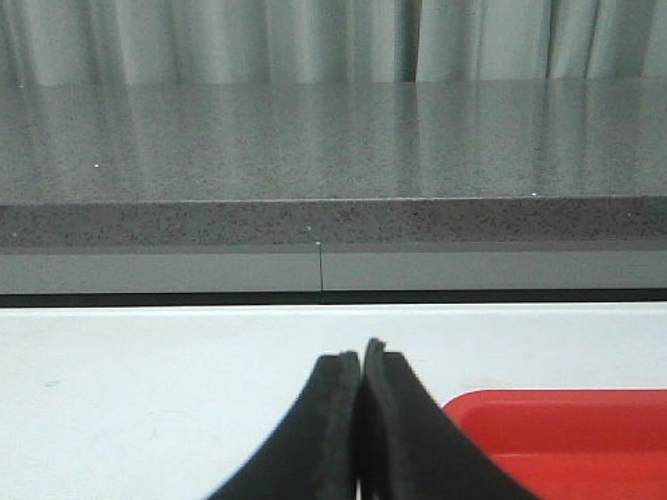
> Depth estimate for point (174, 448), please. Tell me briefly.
The range from the camera to point (174, 448) is 391 millimeters.
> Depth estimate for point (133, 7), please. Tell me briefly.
The range from the camera to point (133, 7) is 968 millimeters.
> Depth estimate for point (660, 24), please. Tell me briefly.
The range from the camera to point (660, 24) is 960 millimeters.
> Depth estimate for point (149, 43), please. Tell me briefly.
The range from the camera to point (149, 43) is 986 millimeters.
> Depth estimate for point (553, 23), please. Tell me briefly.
The range from the camera to point (553, 23) is 966 millimeters.
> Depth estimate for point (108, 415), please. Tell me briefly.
The range from the camera to point (108, 415) is 419 millimeters.
